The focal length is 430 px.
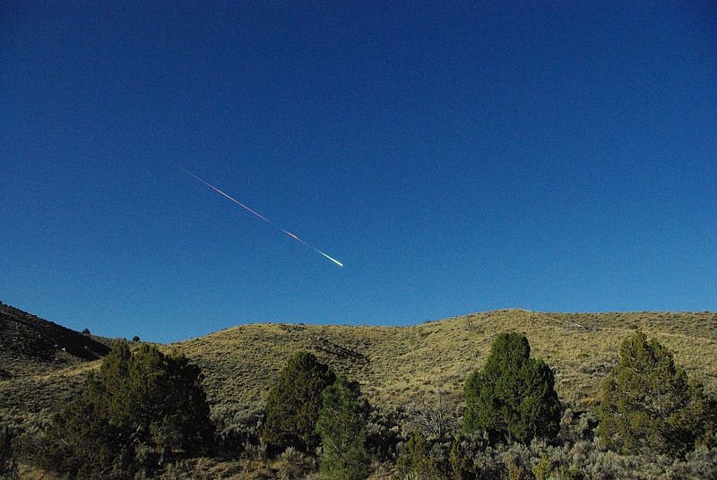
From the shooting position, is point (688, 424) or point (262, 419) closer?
point (688, 424)

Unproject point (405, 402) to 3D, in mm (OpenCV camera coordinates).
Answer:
(3557, 12295, 32125)

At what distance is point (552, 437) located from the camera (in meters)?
20.2

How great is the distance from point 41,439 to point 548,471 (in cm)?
2022

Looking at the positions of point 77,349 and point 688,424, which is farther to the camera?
point 77,349

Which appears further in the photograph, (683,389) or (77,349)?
(77,349)

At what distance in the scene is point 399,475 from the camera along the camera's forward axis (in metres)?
14.8

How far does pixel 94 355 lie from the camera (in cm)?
6750

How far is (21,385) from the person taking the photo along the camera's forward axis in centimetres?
3669

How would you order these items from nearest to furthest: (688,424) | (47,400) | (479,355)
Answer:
(688,424) < (47,400) < (479,355)

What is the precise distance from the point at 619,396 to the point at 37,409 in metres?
37.1

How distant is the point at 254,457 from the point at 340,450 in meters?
5.04

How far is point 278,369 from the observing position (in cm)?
5038

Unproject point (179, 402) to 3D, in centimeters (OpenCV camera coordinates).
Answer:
(-812, 739, 1930)

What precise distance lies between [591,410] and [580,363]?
1610 centimetres

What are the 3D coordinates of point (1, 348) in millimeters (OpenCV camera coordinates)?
(-43408, 13235, 51656)

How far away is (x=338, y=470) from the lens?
15391 millimetres

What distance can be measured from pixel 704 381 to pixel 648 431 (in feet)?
58.1

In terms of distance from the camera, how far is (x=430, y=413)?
86.7 ft

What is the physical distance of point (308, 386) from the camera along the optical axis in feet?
67.4

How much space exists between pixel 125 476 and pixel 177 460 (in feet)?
6.95

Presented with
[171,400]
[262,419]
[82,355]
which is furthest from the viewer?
[82,355]

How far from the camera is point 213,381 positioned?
144ft
